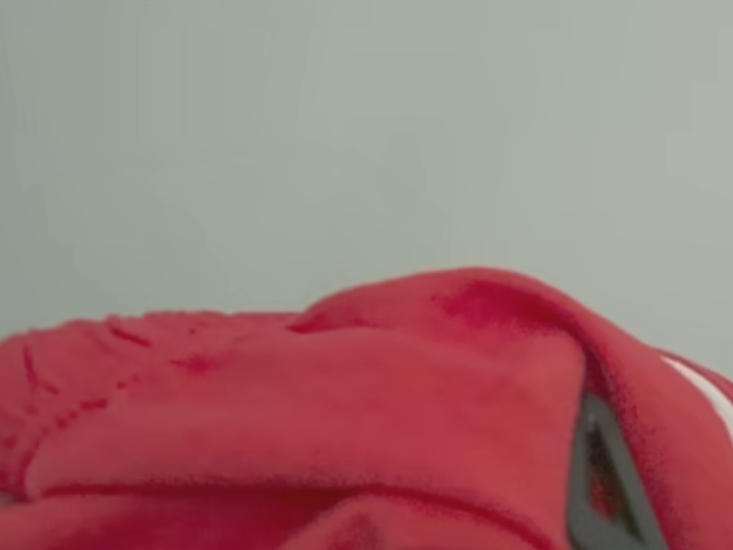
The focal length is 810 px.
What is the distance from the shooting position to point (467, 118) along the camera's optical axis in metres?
0.545

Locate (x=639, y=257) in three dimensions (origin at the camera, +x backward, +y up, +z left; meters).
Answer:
(-0.497, 0.014, -0.173)

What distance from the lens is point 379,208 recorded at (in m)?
0.582

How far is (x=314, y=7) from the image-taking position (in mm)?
589

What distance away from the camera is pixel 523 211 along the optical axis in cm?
53.0

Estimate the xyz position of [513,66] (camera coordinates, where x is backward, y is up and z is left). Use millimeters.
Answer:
(-524, 135, -94)

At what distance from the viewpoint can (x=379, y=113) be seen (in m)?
0.577

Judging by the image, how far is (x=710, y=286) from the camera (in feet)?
1.565

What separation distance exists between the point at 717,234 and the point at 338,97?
0.911 feet

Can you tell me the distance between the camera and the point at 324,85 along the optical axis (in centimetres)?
59.6

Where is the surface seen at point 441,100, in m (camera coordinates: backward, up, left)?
(-0.553, 0.117, -0.051)

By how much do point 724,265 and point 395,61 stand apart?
257mm

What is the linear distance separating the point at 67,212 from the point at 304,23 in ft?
0.902

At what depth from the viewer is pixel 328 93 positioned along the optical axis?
0.594 meters

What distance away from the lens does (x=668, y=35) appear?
472 millimetres
